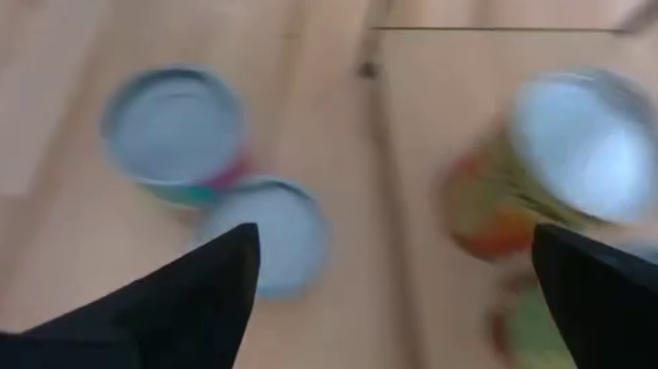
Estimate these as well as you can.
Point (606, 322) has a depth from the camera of 8 cm.
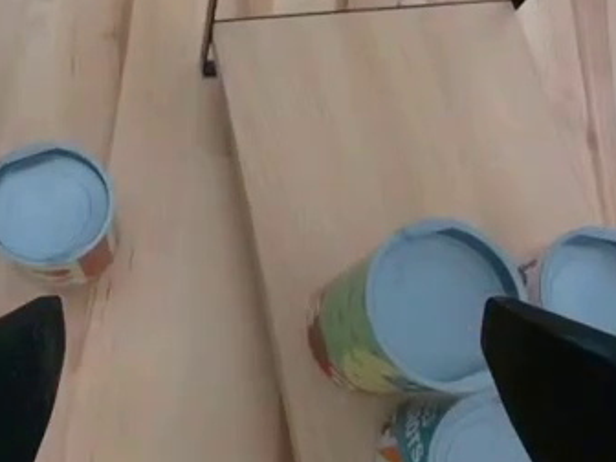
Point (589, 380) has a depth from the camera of 9 cm.
